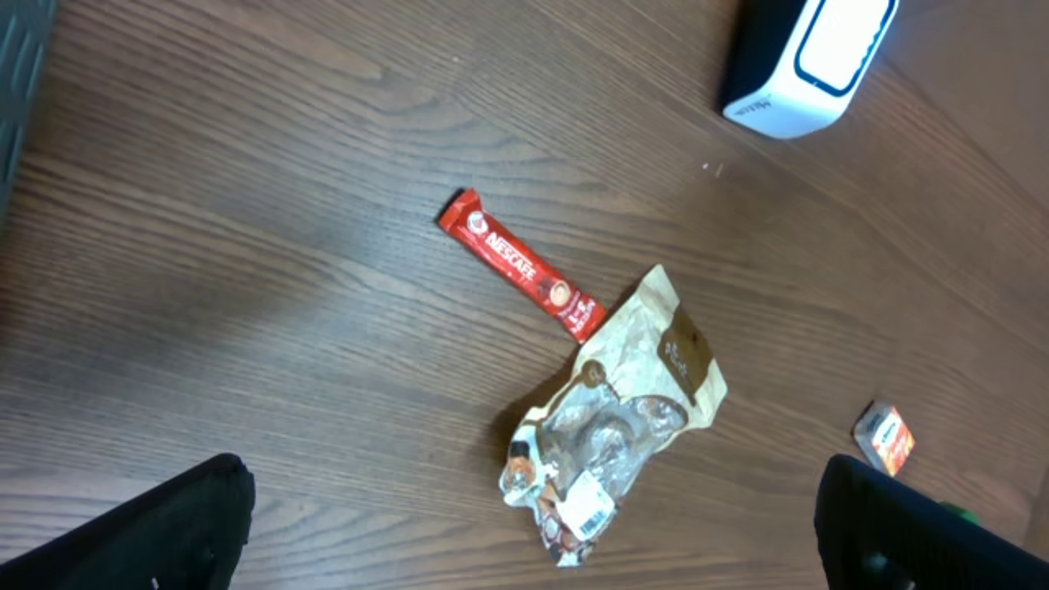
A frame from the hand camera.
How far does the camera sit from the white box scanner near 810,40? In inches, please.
15.6 inches
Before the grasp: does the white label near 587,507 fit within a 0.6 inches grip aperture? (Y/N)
N
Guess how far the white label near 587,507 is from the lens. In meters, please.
0.417 meters
